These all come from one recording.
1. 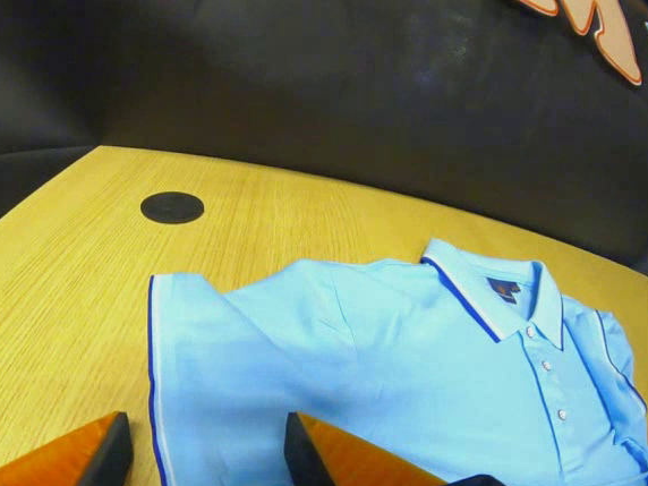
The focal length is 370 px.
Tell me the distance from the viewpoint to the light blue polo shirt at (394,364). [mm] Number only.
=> 209
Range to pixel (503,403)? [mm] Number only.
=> 204
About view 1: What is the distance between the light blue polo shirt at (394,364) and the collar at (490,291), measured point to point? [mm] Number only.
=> 139
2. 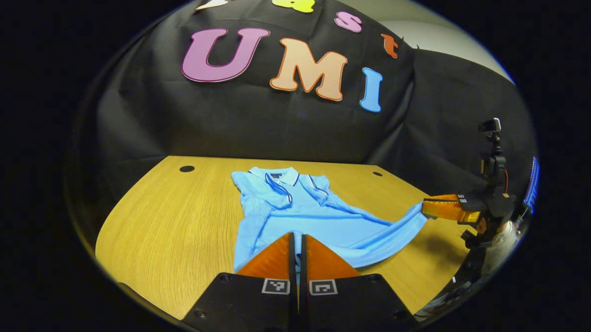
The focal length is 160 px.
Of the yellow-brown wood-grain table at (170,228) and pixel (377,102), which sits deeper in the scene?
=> pixel (377,102)
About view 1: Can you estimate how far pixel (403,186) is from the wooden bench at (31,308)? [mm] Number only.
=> 389
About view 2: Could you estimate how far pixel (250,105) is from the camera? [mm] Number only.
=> 552
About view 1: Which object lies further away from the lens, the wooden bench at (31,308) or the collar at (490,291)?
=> collar
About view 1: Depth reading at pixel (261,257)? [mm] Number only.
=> 254
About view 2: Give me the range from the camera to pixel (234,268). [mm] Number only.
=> 161
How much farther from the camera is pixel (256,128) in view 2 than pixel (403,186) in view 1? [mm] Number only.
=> 180
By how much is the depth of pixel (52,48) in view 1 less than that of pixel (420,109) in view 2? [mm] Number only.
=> 411
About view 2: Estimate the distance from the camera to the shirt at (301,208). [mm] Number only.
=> 324
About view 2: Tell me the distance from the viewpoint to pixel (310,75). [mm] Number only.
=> 551
